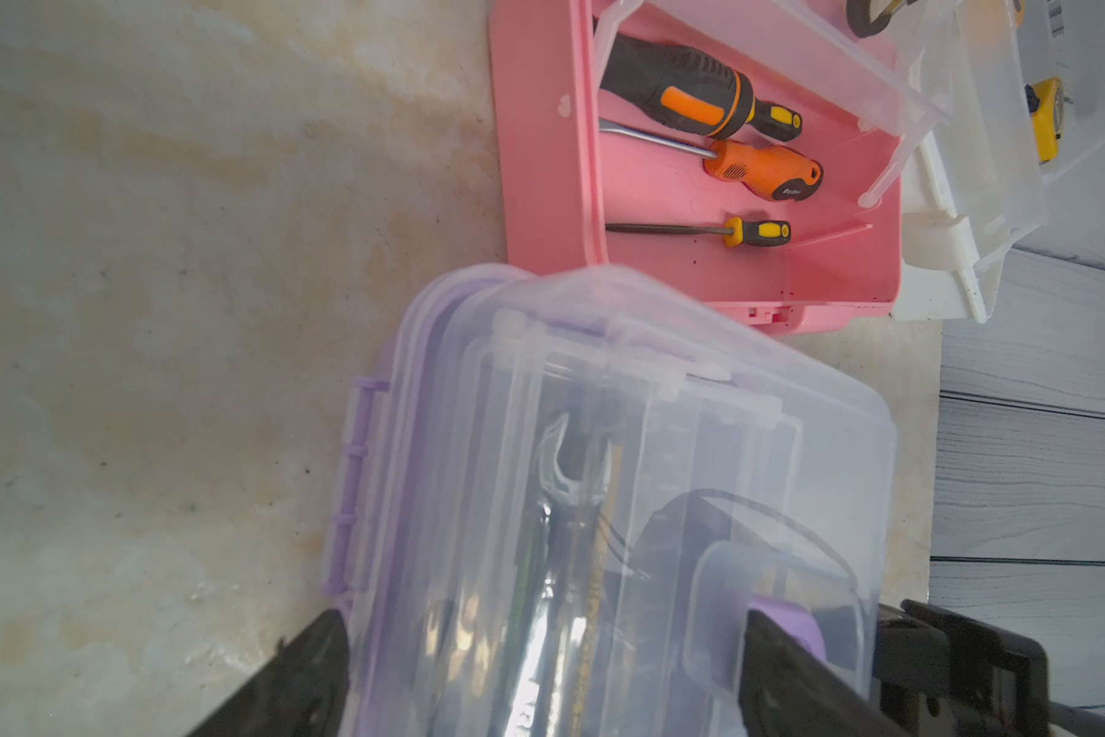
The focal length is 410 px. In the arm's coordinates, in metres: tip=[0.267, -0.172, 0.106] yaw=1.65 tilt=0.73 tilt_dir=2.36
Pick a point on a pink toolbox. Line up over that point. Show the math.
Pink toolbox: at (583, 177)
Spot straight below the gripper: (402, 511)
Offset right in the picture ≈ 0.036 m
Offset up in the picture ≈ 0.112 m
Picture right, in the arm's axes = (cos(yaw), sin(yaw)) = (cos(1.65), sin(1.65)) = (-0.079, 0.997)
Picture up, in the arm's axes = (-sin(yaw), cos(yaw)) = (-0.997, -0.079)
Move = offset right × picture right + offset up × picture up = 0.036 × (-0.079, 0.997) + 0.112 × (-0.997, -0.079) = (-0.115, 0.027) m
New position = tip + move = (0.267, -0.172) + (-0.115, 0.027) = (0.152, -0.145) m
Distance to move = √((-0.115)² + 0.027²) = 0.118 m
Lined up before moving (within 0.02 m)? 0.118 ≥ 0.02, so no
